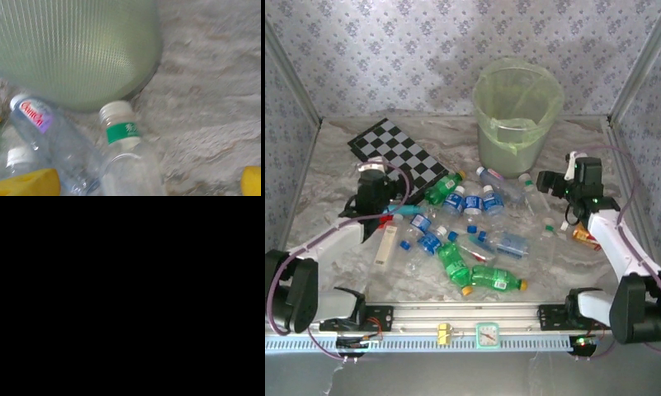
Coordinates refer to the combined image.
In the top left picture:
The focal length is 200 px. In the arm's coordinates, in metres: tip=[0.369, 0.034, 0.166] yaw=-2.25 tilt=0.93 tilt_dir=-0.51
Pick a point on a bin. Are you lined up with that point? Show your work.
Bin: at (73, 37)
Spot straight below the gripper: (180, 190)
Error right in the picture ~ -0.054 m
Error up in the picture ~ 0.098 m
Picture right, in the arm's axes = (cos(yaw), sin(yaw)) = (cos(-2.25), sin(-2.25)) = (-0.628, -0.778)
Picture up, in the arm's axes = (-sin(yaw), cos(yaw)) = (0.778, -0.628)
Move = error right * picture right + error up * picture up = -0.054 * (-0.628, -0.778) + 0.098 * (0.778, -0.628) = (0.110, -0.020) m
New position = tip + move = (0.369, 0.034) + (0.110, -0.020) = (0.479, 0.014) m
Distance to move = sqrt(0.110**2 + (-0.020)**2) = 0.112 m
Lined up (within 0.02 m)? 0.112 >= 0.02, so no
